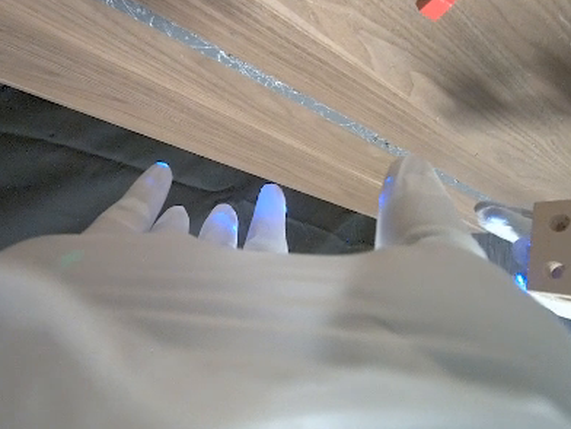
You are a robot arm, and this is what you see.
Operator: how far away is the point at [421, 59] from the camera in this shot
Robot: approximately 11.3 in
Operator: How far would I have to move to get from the point at [529, 57] to the point at [0, 238] in a straight line?
Robot: approximately 22.5 in
Operator: Checking: how far is the point at [6, 193] from my camera right now?
Robot: approximately 14.5 in
Operator: Work out how far the point at [13, 207] is from the camera's viewpoint.
Robot: approximately 14.6 in
Operator: which one closer to camera, the point at [529, 57] or the point at [0, 238]?
Robot: the point at [529, 57]
